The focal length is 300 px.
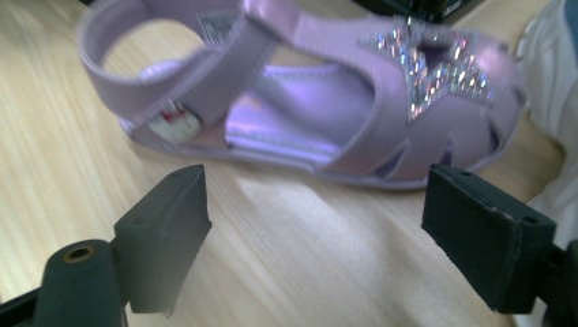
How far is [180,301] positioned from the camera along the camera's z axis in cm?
11.3

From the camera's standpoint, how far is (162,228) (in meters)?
0.065

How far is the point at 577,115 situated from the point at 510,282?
0.333ft

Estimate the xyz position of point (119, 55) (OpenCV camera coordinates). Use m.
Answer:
(-0.103, -0.066, 0.179)

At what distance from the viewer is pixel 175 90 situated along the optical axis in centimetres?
9.8

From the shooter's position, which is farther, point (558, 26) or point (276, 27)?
point (558, 26)

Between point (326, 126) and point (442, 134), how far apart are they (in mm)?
47

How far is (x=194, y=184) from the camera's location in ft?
0.274

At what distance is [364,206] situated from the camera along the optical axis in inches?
5.01

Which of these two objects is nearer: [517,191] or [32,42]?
[517,191]

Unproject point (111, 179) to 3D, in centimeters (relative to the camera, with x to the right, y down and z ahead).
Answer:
(-8.4, 0.8, 13.9)

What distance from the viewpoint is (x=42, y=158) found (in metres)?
0.146

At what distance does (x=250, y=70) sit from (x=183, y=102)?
25 mm

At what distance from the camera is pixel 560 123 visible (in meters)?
0.130

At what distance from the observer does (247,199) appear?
0.131 m

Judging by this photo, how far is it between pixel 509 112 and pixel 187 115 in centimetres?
11.9

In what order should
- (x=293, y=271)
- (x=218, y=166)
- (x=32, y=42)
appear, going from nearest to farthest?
(x=293, y=271) < (x=218, y=166) < (x=32, y=42)

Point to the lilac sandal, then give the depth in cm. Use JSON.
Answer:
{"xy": [307, 102], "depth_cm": 13.7}
